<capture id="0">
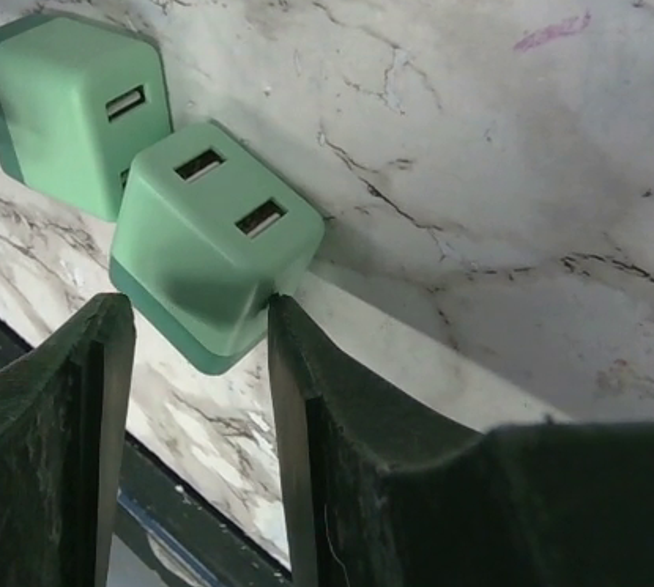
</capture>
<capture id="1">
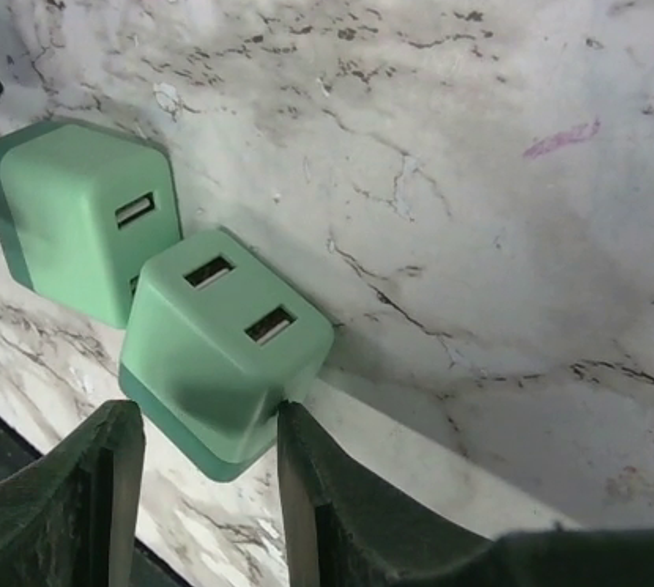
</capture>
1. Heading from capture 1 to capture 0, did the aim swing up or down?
down
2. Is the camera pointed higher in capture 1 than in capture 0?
yes
